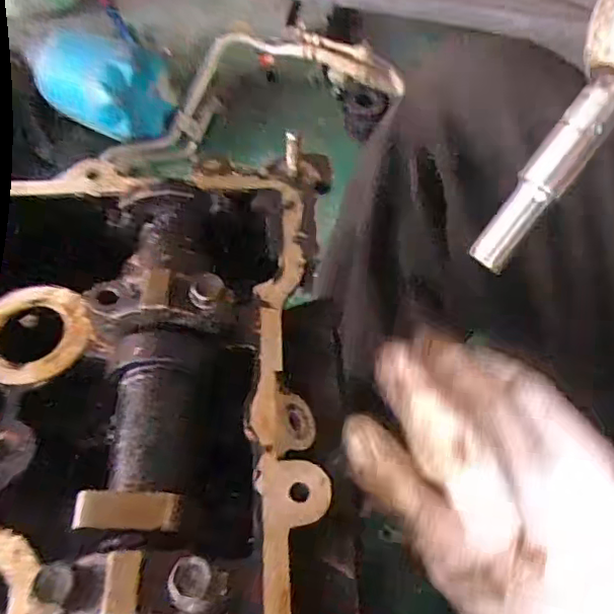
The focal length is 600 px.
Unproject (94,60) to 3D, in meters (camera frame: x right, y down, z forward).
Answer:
(-0.293, -0.340, 0.828)

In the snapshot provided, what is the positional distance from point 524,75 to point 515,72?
0.027m

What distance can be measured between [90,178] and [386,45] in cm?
93.9

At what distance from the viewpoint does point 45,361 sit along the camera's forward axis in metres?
0.205

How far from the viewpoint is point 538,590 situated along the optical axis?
0.198 meters

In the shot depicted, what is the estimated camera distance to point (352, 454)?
20.5 centimetres

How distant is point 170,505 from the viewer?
16.4 cm

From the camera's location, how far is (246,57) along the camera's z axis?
981 millimetres

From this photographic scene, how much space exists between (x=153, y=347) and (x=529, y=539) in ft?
0.455

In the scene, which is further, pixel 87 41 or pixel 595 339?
pixel 87 41

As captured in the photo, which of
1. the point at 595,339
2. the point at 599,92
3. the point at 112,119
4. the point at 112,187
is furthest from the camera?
the point at 112,119

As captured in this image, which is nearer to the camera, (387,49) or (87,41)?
(87,41)

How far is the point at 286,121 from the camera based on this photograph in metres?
1.075

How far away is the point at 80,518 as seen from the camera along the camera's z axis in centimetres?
15.5

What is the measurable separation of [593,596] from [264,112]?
987 mm

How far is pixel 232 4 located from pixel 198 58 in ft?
0.586

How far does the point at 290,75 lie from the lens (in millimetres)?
996

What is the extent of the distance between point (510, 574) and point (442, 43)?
3.329 ft

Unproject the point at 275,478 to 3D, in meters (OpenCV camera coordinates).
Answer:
(-0.010, 0.053, 0.185)

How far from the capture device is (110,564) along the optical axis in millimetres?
149

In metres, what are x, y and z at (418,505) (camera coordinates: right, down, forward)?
(0.037, 0.066, 0.199)

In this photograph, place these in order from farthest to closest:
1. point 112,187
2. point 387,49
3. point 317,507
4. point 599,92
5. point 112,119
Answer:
point 387,49, point 112,119, point 112,187, point 599,92, point 317,507

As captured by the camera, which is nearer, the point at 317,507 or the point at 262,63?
the point at 317,507
